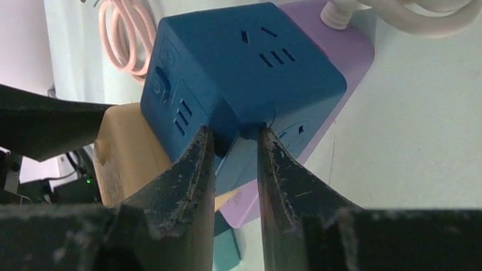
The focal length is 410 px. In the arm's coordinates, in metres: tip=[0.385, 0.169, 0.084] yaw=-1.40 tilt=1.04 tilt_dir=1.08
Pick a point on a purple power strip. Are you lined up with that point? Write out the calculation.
Purple power strip: pixel (346, 46)
Going straight down, the gripper lands at: (375, 90)
Gap right in the image ~ -0.005 m
Gap up in the image ~ 0.023 m
Image right, in the arm's axes = (cos(yaw), sin(yaw)) = (cos(-1.40), sin(-1.40)) = (0.170, -0.985)
Image up, in the arm's axes = (-sin(yaw), cos(yaw)) = (0.985, 0.170)
Move = gap right * image right + gap up * image up = -0.005 * (0.170, -0.985) + 0.023 * (0.985, 0.170) = (0.022, 0.009) m
New position = tip + move = (0.385, 0.169) + (0.022, 0.009) = (0.407, 0.178) m
Distance to move = sqrt(0.022**2 + 0.009**2) = 0.024 m
Lined up (within 0.02 m)? 0.024 >= 0.02, so no
